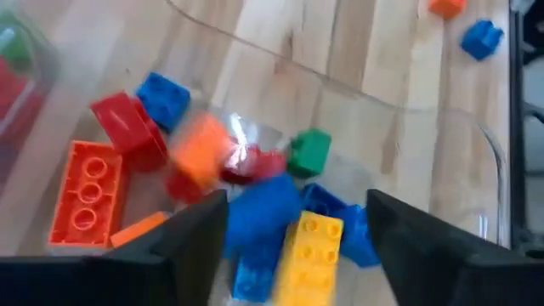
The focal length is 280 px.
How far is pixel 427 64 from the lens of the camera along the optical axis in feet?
0.977

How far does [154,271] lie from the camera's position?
0.052 metres

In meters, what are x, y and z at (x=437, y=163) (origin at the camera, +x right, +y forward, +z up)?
(0.162, 0.270, -0.008)

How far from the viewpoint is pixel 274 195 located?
170 millimetres

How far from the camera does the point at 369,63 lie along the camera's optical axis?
0.917 feet

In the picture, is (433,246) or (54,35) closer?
(433,246)

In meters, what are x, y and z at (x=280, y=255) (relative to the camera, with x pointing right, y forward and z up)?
(0.005, 0.186, -0.067)

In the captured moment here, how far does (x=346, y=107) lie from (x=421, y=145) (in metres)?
0.086

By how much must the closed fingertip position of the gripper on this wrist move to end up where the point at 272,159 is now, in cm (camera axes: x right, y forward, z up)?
(-1.1, 8.3, 1.6)

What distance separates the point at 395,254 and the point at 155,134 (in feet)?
0.457

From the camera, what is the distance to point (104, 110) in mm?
145

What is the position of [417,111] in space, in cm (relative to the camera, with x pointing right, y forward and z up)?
(14.7, 28.0, 4.5)

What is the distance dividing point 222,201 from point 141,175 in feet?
0.447

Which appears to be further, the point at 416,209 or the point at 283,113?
the point at 283,113

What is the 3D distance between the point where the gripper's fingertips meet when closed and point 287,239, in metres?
0.082

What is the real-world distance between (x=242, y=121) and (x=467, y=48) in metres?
0.277

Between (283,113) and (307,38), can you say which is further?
(307,38)

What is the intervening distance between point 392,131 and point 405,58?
0.289 ft

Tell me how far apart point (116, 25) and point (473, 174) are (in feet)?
1.188

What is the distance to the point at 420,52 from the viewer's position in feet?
0.982

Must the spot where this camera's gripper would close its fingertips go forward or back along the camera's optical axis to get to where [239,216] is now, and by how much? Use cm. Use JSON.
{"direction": "forward", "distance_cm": 5.5}

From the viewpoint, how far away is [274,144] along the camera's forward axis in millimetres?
236

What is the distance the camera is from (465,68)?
12.20 inches

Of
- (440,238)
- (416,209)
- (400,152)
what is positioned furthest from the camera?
(400,152)

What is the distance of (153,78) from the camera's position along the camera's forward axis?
0.648 ft

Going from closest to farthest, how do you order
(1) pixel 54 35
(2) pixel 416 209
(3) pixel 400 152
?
1. (2) pixel 416 209
2. (1) pixel 54 35
3. (3) pixel 400 152

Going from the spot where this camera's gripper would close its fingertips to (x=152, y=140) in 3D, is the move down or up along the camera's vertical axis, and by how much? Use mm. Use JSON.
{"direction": "up", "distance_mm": 27}
